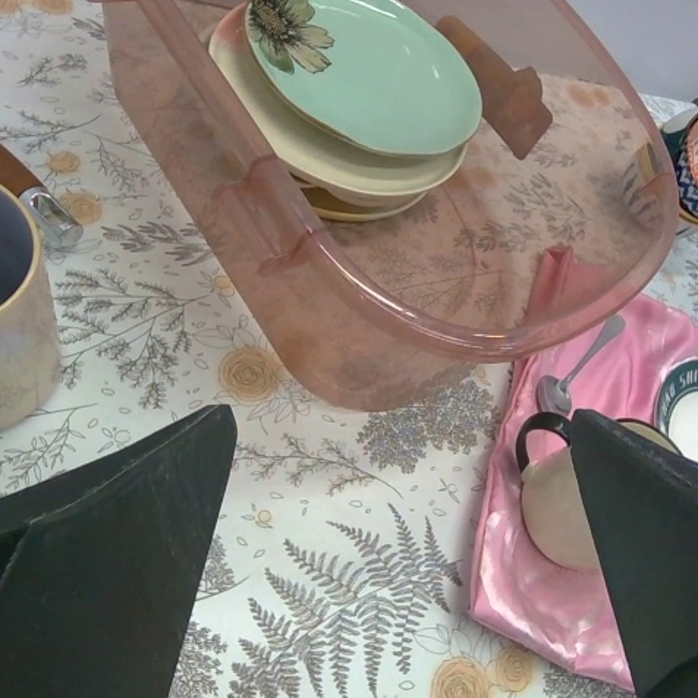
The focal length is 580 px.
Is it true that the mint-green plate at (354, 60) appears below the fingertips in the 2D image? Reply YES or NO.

NO.

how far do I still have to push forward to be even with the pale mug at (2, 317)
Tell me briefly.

7.3 centimeters along the approach axis.

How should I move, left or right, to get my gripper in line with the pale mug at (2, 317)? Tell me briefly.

Left, I think.

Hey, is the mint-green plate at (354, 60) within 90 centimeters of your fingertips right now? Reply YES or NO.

YES.

